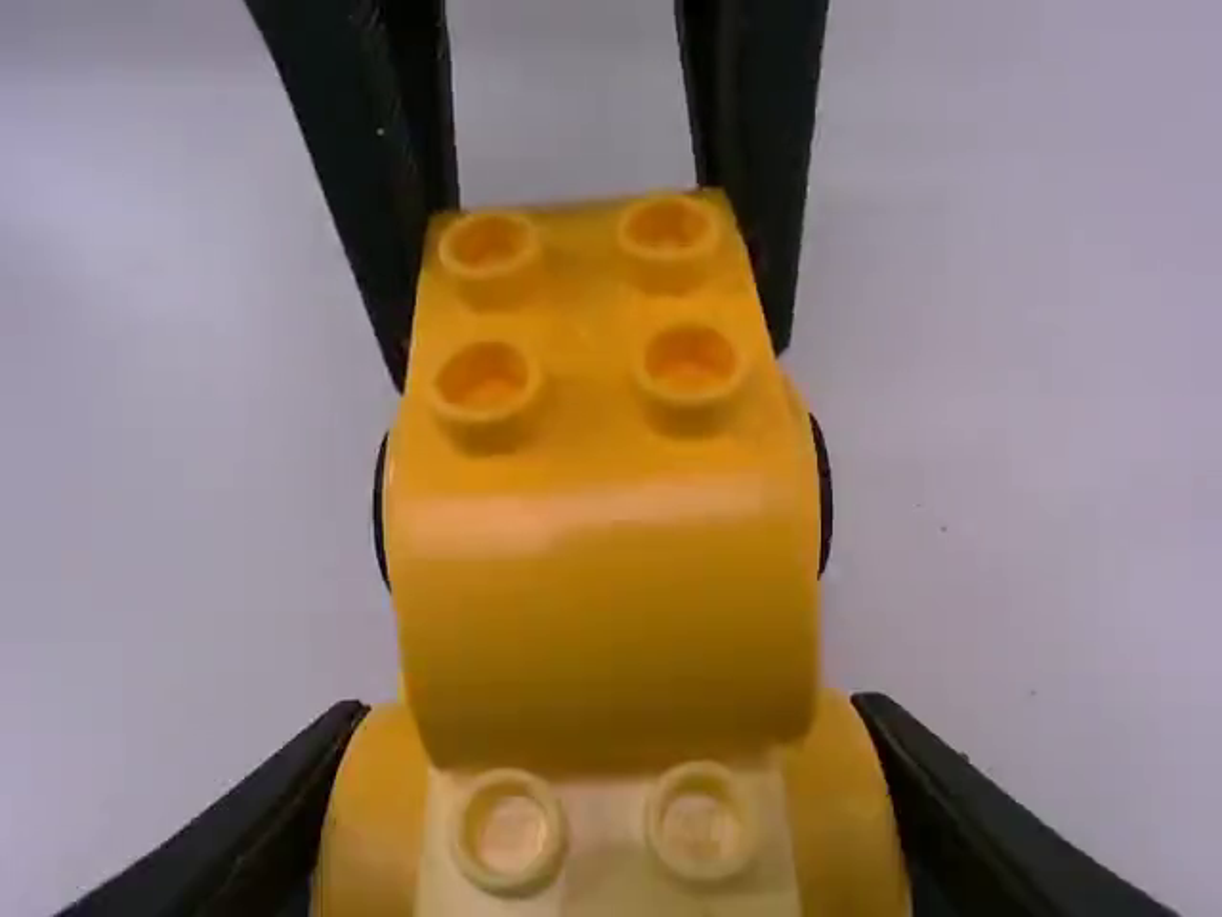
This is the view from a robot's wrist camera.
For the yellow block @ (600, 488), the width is 1.3 inches.
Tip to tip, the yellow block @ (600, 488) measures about 2.1 inches.
